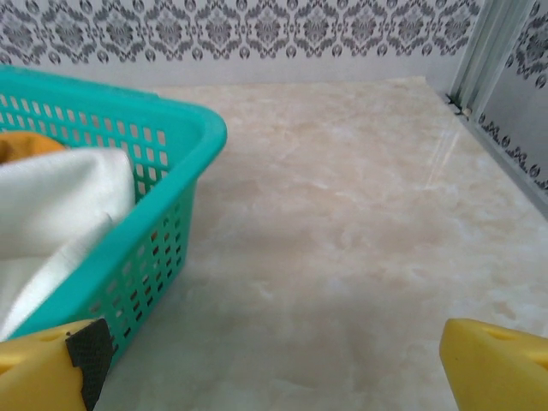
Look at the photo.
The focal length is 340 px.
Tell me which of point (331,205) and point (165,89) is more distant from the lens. point (165,89)
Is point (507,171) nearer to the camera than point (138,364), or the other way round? point (138,364)
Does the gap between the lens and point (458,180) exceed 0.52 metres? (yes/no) no
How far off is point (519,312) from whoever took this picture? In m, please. 0.22 metres
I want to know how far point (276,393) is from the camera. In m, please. 0.18 metres
